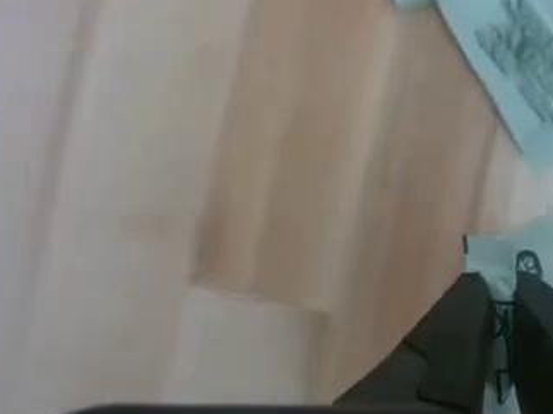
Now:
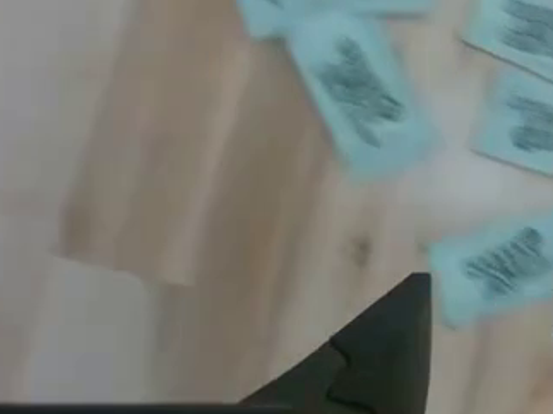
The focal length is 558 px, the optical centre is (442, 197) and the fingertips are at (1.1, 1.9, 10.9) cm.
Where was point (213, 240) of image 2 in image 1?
[366, 257]
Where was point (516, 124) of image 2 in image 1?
out of view
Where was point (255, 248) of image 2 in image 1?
[417, 265]
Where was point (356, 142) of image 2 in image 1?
[531, 121]
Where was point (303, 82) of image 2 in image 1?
[462, 52]
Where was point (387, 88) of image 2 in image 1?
out of view
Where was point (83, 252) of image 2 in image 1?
[219, 280]
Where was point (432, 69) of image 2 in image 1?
out of view
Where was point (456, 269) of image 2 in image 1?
out of view
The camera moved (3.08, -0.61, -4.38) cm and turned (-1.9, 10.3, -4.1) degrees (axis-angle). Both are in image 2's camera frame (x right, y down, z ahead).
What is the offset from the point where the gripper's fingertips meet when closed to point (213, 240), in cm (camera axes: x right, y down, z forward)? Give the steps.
Match in image 1: (366, 257)
Lens distortion: small
Without the rotation = (366, 257) rotated by (1.9, -10.3, 4.1) degrees = (257, 231)
Disparity in x = 257 − 213 = 44 px
Pixels from centre = 257 − 442 = -185 px
Depth = (focal length × move right − pixels from centre × move ahead) / disparity = (558 × 3.08 − (-185) × (-4.38)) / 44 = (1718.64 − 810.3) / 44 = 908.34 / 44 = 20.6 cm
Right of the camera = (x − centre x) × depth / focal length = (213 − 442) × 20.6 / 558 = -8.5 cm
Down from the camera = (y − centre y) × depth / focal length = (240 − 197) × 20.6 / 558 = 1.6 cm
From the fingertips = (right, down, depth) − fingertips = (-8.5, 1.6, 20.6) − (1.1, 1.9, 10.9) = (-9.6, -0.3, 9.7) cm
Between the fingers? no
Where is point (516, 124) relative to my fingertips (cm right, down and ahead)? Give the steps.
Match in image 1: out of view, so can't triangulate
Depth by eye ≈ 22.1 cm
Right of the camera = (x − centre x) × depth / focal length = (516 − 442) × 22.1 / 558 = 2.9 cm
Down from the camera = (y − centre y) × depth / focal length = (124 − 197) × 22.1 / 558 = -2.9 cm
From the fingertips = (right, down, depth) − fingertips = (2.9, -2.9, 22.1) − (1.1, 1.9, 10.9) = (1.8, -4.8, 11.2) cm
Between the fingers? no
